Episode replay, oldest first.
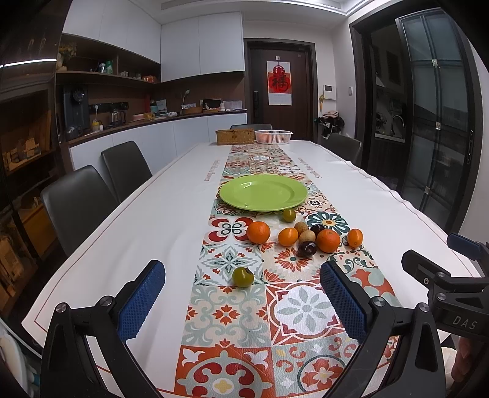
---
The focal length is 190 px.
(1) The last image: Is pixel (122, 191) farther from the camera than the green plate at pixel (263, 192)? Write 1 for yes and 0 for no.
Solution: 1
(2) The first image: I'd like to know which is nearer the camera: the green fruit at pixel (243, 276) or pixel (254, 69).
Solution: the green fruit at pixel (243, 276)
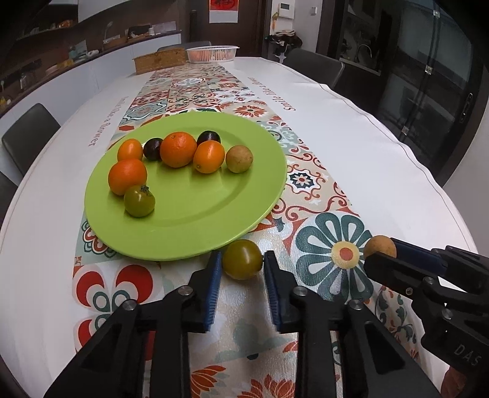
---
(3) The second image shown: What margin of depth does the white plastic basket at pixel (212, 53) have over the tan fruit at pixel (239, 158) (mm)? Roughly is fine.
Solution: roughly 477 mm
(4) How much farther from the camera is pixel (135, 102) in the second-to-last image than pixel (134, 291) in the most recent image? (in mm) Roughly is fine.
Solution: 1645 mm
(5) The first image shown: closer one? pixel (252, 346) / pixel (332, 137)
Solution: pixel (252, 346)
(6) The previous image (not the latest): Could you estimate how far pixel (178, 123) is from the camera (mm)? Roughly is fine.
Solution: roughly 2023 mm
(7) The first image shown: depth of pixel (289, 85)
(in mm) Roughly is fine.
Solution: roughly 2186 mm
